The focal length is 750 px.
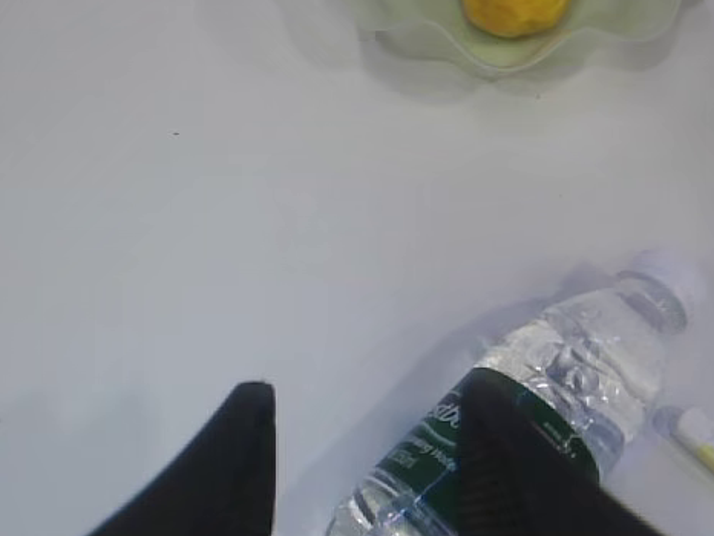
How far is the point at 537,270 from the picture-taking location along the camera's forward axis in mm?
352

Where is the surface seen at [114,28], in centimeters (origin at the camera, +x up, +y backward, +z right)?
(13.7, -42.7, -13.9)

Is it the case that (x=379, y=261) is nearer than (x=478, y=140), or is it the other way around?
(x=379, y=261)

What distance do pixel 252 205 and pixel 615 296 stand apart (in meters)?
0.173

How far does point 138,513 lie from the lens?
82mm

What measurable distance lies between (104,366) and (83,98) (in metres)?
0.157

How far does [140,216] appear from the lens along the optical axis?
0.366m

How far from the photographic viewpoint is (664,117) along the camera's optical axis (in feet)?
1.303

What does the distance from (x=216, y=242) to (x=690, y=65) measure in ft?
0.901

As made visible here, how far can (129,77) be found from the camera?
410 mm

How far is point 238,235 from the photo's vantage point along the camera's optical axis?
0.361 metres

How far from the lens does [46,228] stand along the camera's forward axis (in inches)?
14.28

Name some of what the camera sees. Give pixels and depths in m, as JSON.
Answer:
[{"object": "bottle", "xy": [560, 412], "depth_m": 0.262}]

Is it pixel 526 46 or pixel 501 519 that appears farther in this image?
pixel 526 46

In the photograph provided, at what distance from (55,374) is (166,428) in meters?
0.056

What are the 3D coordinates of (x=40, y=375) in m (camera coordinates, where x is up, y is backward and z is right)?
(-0.046, -0.327, -0.136)

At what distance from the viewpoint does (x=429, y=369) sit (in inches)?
12.89

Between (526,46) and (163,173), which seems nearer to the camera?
(163,173)
